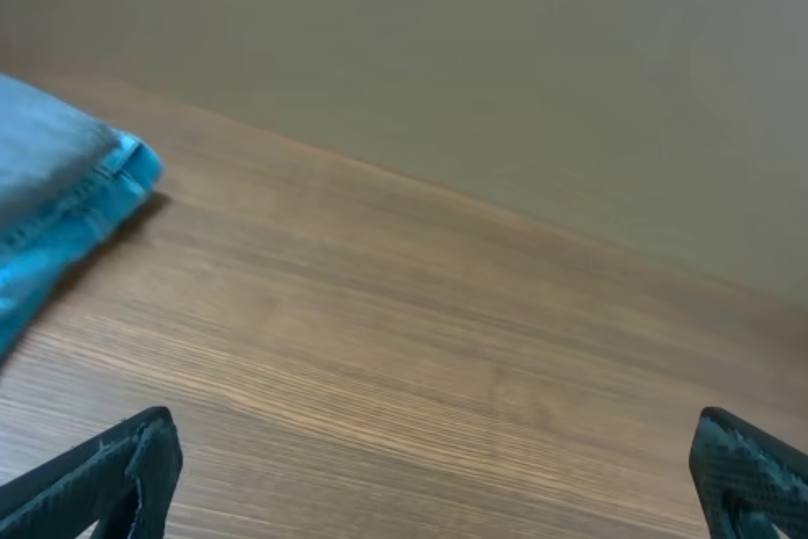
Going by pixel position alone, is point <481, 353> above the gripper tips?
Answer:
Yes.
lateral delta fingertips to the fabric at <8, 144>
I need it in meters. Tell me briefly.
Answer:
0.242 metres to the left to line up with the fabric at <8, 144>.
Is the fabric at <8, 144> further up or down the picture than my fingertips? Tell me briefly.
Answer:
In the picture, the fabric at <8, 144> appears further up.
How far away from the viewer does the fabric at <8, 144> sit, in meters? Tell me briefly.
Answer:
About 0.295 metres.
